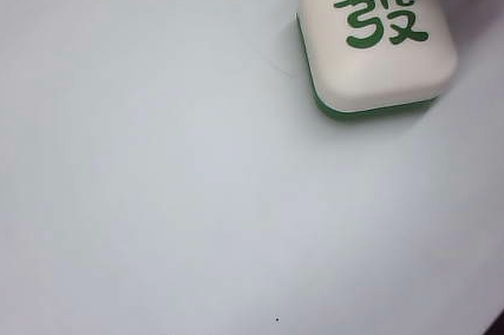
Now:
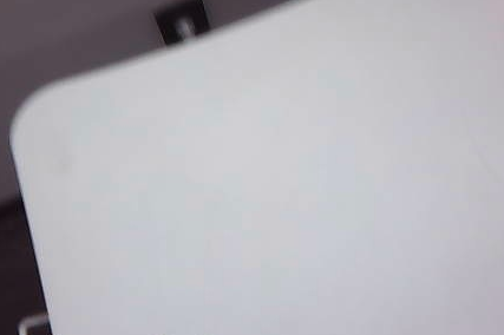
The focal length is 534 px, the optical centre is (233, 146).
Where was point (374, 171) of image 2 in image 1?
[160, 96]
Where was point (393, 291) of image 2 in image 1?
[206, 207]
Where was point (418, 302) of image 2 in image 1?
[230, 209]
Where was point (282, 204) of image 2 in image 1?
[76, 159]
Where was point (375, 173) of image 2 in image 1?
[162, 98]
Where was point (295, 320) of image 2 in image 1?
[120, 270]
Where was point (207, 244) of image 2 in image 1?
[6, 228]
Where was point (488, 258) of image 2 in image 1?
[281, 147]
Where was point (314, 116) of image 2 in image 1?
[85, 57]
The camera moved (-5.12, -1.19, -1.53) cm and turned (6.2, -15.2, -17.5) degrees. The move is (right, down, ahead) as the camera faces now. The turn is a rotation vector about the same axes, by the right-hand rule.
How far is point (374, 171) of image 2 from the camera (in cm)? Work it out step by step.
Match in image 1: (160, 96)
Lens distortion: small
Without the rotation = (160, 96) rotated by (-6.2, 15.2, 17.5) degrees = (310, 155)
Disparity in x = 310 - 374 = -64 px
Pixels from centre = 310 - 233 = 77 px
Depth = (focal length * move right - pixels from centre * move ahead) / disparity = (534 * (-5.12) - 77 * (-1.53)) / (-64) = (-2734.08 - (-117.81)) / (-64) = -2616.27 / (-64) = 40.9 cm
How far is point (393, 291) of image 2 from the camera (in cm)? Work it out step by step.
Match in image 1: (206, 207)
Lens distortion: small
Without the rotation = (206, 207) rotated by (-6.2, 15.2, 17.5) degrees = (321, 278)
Disparity in x = 321 - 393 = -72 px
Pixels from centre = 321 - 233 = 88 px
Depth = (focal length * move right - pixels from centre * move ahead) / disparity = (534 * (-5.12) - 88 * (-1.53)) / (-72) = (-2734.08 - (-134.64)) / (-72) = -2599.44 / (-72) = 36.1 cm
